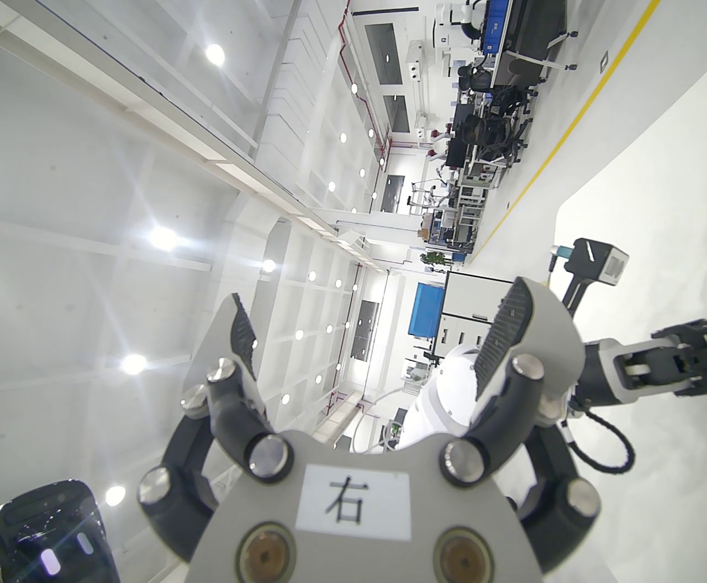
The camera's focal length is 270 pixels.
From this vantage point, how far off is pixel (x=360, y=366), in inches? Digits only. 231.3
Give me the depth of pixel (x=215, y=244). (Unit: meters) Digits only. 3.267
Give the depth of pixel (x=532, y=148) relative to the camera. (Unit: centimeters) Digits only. 321.2
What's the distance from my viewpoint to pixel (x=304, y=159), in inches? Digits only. 159.4
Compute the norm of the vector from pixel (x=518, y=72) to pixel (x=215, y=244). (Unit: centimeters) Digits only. 396.1
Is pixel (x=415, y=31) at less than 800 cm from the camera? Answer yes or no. Yes
